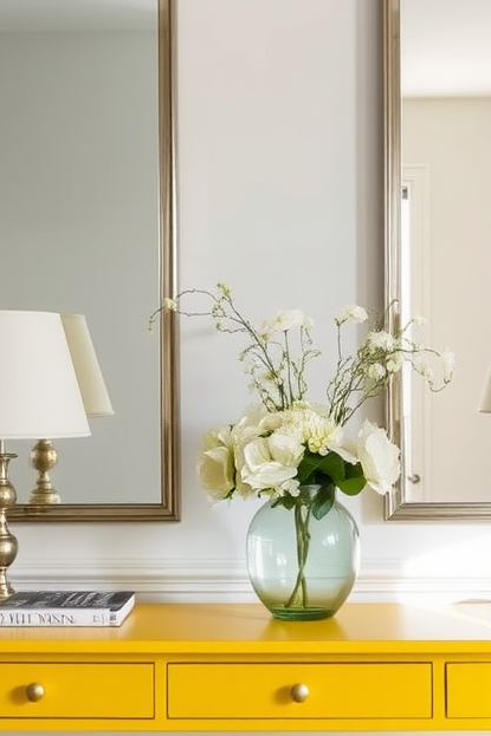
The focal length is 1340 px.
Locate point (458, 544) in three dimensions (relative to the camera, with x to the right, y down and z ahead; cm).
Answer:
(45, 38, 283)

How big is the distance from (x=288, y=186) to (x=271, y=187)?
0.12 ft

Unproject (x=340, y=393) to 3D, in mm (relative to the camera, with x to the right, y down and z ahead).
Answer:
(200, 56, 2829)

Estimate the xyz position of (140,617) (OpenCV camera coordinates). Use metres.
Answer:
(-0.21, 0.50, 2.65)

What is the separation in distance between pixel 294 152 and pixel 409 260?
0.34 meters

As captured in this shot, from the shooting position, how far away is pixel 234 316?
9.36ft

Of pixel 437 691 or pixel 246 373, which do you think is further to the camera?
pixel 246 373

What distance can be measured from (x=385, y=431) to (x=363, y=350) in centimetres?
17

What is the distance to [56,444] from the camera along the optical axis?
2.88 m

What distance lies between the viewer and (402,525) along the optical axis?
9.30 feet

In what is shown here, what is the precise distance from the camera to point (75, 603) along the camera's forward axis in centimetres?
257

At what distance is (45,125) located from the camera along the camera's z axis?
9.48 feet

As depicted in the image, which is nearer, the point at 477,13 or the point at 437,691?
the point at 437,691

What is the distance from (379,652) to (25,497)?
896 millimetres

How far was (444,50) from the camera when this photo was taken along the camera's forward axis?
2.84 metres

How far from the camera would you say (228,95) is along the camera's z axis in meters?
2.87

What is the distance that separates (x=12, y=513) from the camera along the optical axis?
287 cm

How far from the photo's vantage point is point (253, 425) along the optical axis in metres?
2.53

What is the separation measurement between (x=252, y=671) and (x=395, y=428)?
67 centimetres

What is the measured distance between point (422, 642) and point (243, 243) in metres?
0.96
